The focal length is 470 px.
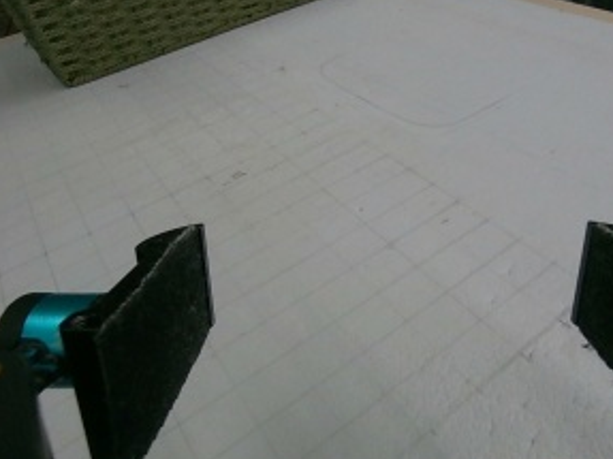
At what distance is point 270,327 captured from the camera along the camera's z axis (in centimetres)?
20.1

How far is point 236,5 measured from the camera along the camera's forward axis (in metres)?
0.458

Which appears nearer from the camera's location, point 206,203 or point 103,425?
point 103,425

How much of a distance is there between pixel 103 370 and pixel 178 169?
0.249 m

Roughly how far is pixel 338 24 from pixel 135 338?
1.422ft

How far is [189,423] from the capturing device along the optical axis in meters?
0.175

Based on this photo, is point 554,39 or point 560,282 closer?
point 560,282

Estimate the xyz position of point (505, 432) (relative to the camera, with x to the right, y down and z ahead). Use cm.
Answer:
(6.8, 7.0, 15.3)

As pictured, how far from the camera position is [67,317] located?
67 mm

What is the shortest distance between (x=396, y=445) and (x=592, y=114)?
9.45 inches

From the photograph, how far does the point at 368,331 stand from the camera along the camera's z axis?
0.627ft

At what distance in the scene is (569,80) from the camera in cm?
30.8

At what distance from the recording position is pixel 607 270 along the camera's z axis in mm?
87

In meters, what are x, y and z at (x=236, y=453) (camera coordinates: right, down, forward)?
(-0.024, 0.079, 0.164)

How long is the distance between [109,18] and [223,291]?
309 mm

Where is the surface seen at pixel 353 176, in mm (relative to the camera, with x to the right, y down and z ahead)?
(28, -31, 267)

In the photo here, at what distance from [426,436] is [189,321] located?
4.19 inches

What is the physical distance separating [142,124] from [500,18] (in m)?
0.318

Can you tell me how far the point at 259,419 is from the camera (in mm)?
171

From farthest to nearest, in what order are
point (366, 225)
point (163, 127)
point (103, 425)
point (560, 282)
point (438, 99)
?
point (163, 127)
point (438, 99)
point (366, 225)
point (560, 282)
point (103, 425)

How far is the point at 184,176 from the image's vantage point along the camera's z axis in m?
0.294

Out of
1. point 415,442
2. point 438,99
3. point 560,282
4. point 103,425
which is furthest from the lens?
point 438,99

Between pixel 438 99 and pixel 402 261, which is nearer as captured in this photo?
pixel 402 261
